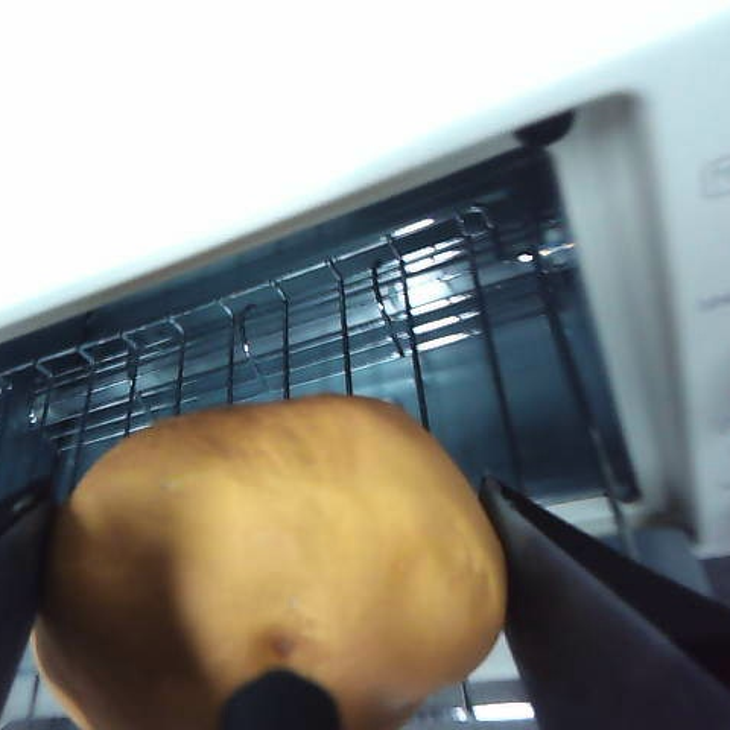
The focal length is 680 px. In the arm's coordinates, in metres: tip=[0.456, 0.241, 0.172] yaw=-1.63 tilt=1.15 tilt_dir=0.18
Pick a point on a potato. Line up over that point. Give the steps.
Potato: pixel (272, 563)
Spot straight below the gripper: (268, 495)
Error right in the picture ≈ 0.013 m
Error up in the picture ≈ -0.026 m
Picture right, in the arm's axes = (cos(yaw), sin(yaw)) = (cos(-1.63), sin(-1.63)) = (-0.059, -0.998)
Picture up, in the arm's axes = (-sin(yaw), cos(yaw)) = (0.998, -0.059)
Move = error right × picture right + error up × picture up = 0.013 × (-0.059, -0.998) + (-0.026) × (0.998, -0.059) = (-0.027, -0.011) m
Goal = tip + move = (0.456, 0.241) + (-0.027, -0.011) = (0.429, 0.230) m
Distance to move = √((-0.027)² + (-0.011)²) = 0.029 m
Lined up already (within 0.02 m)? 0.029 ≥ 0.02, so no
